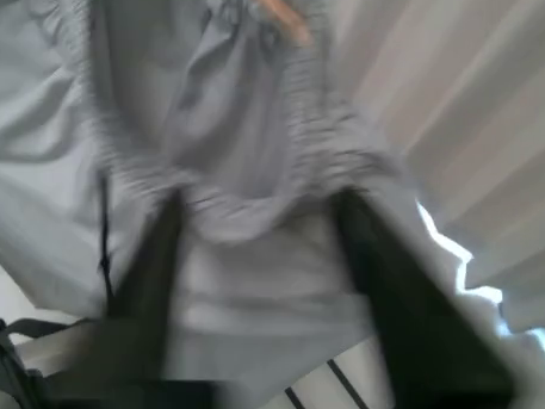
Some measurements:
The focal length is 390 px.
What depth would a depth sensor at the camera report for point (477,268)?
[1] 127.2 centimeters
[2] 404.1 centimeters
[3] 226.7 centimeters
[1]
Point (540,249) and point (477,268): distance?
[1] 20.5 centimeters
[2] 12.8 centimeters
[1]
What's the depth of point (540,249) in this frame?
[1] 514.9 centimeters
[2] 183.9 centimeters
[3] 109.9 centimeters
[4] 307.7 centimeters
[3]
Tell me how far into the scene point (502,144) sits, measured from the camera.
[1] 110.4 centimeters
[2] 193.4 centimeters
[1]
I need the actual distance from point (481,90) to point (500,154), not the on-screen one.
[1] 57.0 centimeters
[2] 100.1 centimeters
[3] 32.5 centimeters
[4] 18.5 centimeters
[4]
